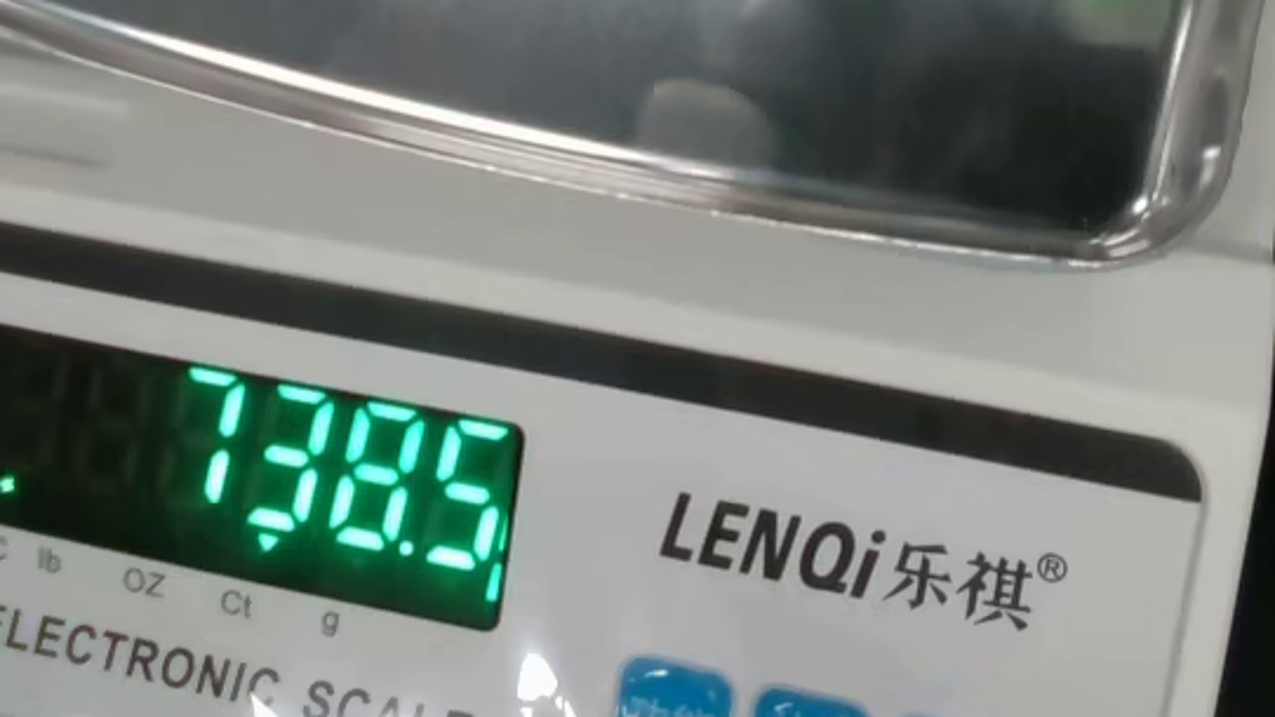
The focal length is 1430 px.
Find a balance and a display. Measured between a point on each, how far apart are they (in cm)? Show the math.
Balance: pixel (695, 295), depth: about 16.6 cm
Display: pixel (302, 487), depth: about 17.6 cm
Difference in the image plane: about 5.4 cm
Depth difference = 17.6 - 16.6 = 1.0 cm
Distance = sqrt(difference in the image plane^2 + depth difference^2) = sqrt(5.4^2 + 1.0^2) = 5.5 cm
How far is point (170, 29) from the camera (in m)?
0.166
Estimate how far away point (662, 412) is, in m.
0.166
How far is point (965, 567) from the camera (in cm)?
16.1
